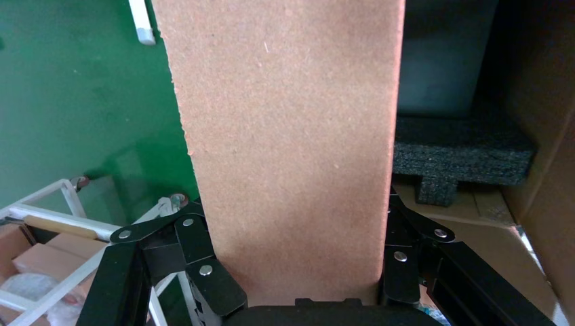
The point near 461,149 — depth (cm)? 30.0 centimeters
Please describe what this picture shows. A black two-fingered gripper holds a flat brown piece that looks like cardboard, with a green floor and a white-framed cart on the left and an open cardboard box containing dark speckled foam on the right.
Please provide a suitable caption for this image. A gripper holds a brown panel beside an open box.
camera to the point at 332,244 distance pls
Measure in cm. 9.4 centimeters
Say how far the point at 464,103 is from the point near 461,149. Measure in cm. 9.5 centimeters
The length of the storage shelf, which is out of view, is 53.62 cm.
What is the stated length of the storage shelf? The stated length of the storage shelf is 53.62 cm.
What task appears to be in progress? The gripper appears to be moving a flat brown piece into or out of a box.
I want to know how far the point at 413,30 is from the point at 332,244. Measure in cm. 33.7 centimeters
